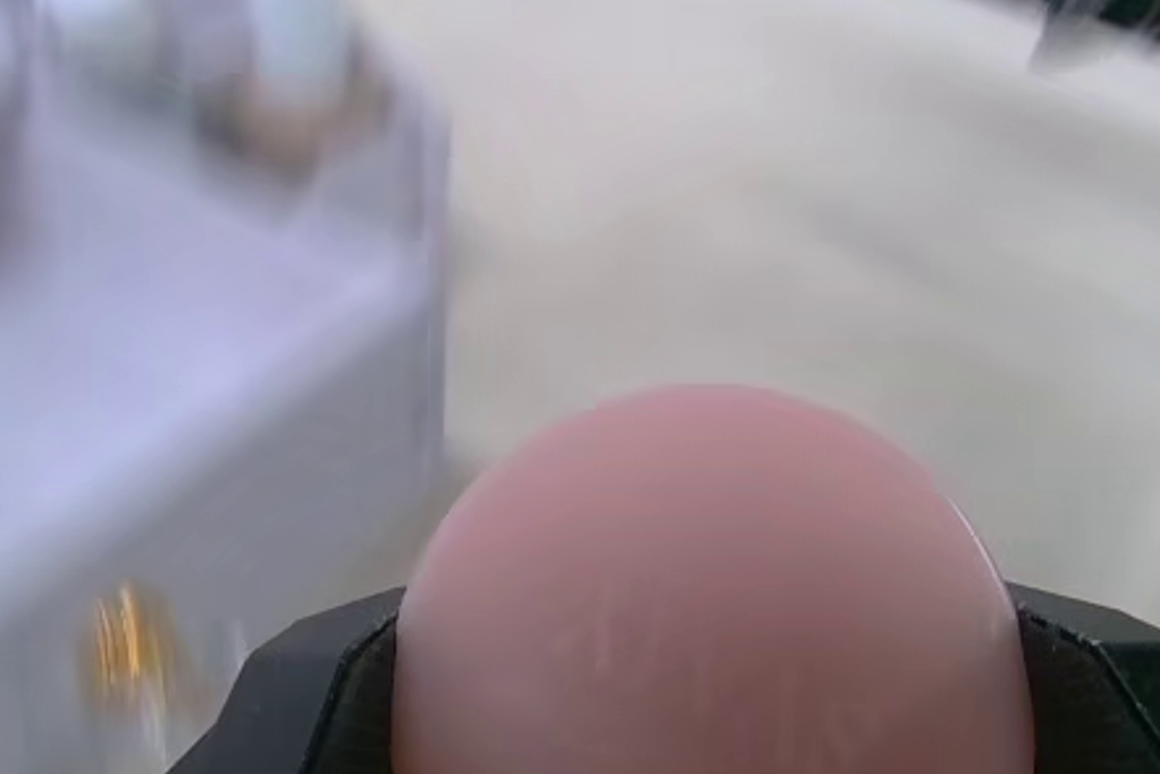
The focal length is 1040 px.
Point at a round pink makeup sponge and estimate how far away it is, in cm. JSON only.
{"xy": [715, 725], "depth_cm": 7.6}
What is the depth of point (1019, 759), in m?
0.081
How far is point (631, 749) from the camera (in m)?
0.076
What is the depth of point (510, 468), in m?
0.088
